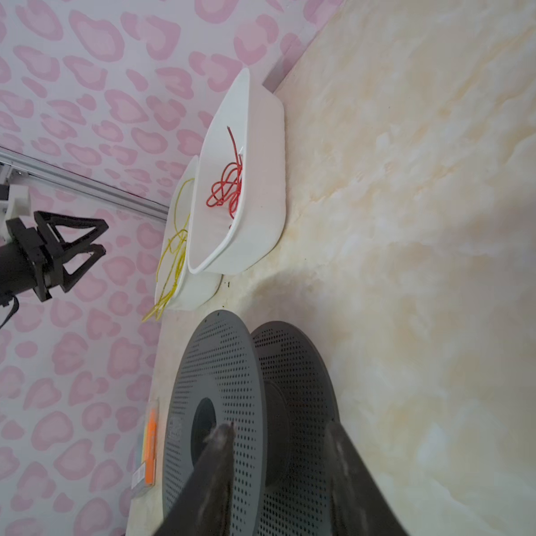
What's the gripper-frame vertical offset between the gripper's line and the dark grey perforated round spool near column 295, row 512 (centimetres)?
16.9 centimeters down.
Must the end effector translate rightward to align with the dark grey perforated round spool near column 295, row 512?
Yep.
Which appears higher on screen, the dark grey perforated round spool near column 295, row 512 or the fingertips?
The fingertips.
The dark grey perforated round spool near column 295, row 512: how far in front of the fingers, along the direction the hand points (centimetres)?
6.4 centimeters.
